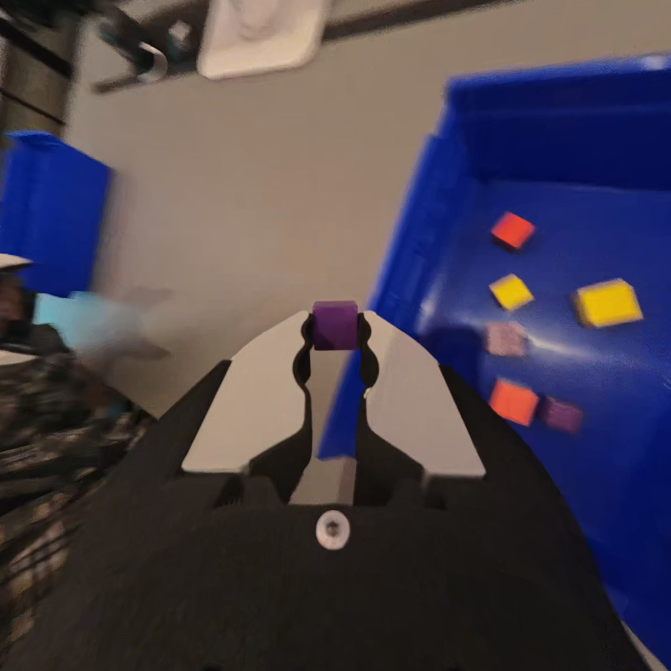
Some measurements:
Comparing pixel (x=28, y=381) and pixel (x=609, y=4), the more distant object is pixel (x=28, y=381).
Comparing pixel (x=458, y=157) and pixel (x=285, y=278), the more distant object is pixel (x=285, y=278).
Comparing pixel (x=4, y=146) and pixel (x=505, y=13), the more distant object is pixel (x=4, y=146).
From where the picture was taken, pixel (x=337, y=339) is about 5 in away.
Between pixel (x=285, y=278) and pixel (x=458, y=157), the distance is 9 in.
